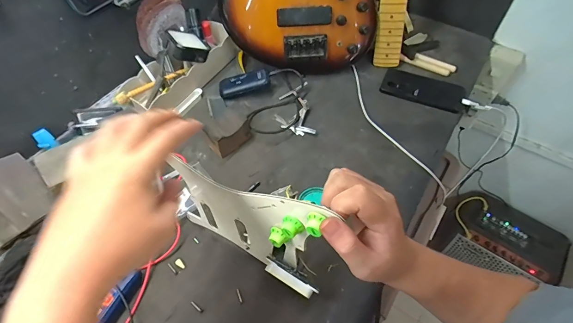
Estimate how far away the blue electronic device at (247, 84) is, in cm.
68.7
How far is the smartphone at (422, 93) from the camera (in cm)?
70.0
